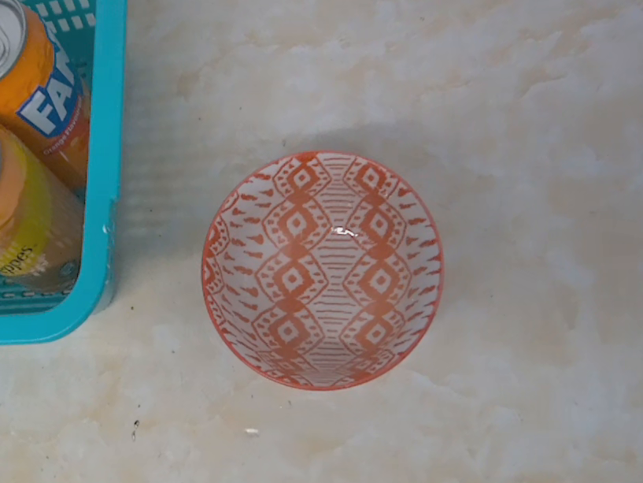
The camera is separated from the spot at (205,17) by 37.9 cm.
The distance from the camera to the spot at (216,421) is 29.9 cm.
The 3D distance between the spot at (484,91) and the spot at (252,353) comes to 20.5 cm.
The estimated depth of the spot at (484,91) from the camera is 35.8 cm.
The real-world distance between the spot at (281,292) and the spot at (134,466) is approximately 13.1 cm.
With the spot at (252,353) set to zero depth, the spot at (281,292) sits at 4.6 cm.
The image puts the spot at (526,409) at a depth of 30.6 cm.
From the viewpoint of this photo, the spot at (134,466) is 29.1 cm away.
